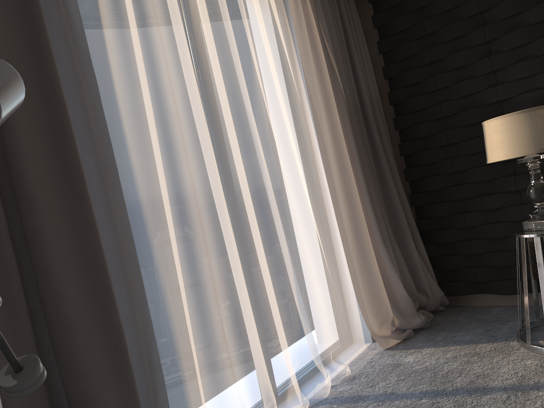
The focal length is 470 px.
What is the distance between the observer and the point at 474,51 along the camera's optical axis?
301 cm

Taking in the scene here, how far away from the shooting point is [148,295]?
1.73 meters

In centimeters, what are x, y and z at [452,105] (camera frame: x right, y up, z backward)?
(126, 69, -316)

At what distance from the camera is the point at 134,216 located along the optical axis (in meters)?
1.75

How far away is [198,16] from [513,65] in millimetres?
1983

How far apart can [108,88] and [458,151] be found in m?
2.39

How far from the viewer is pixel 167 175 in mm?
1939

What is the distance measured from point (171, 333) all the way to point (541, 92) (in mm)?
2529

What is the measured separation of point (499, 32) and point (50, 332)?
2.95 metres

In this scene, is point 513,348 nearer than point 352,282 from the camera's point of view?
Yes

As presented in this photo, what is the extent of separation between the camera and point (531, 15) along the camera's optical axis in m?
2.73

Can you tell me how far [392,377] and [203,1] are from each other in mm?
2094

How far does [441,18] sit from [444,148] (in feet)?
2.96

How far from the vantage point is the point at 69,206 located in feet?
4.68

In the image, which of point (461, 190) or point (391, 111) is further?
point (391, 111)

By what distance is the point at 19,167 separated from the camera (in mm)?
1330

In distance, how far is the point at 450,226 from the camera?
10.9ft

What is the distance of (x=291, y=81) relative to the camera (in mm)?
2695

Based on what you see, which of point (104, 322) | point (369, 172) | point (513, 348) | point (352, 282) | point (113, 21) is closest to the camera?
point (104, 322)

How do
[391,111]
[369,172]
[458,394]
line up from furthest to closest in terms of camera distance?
[391,111] > [369,172] > [458,394]

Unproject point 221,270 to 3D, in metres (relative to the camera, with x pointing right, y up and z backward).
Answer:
(-0.21, -0.28, -2.03)

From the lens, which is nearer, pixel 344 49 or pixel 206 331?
pixel 206 331

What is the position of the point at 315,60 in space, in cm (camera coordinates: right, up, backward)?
(28, 91, -296)
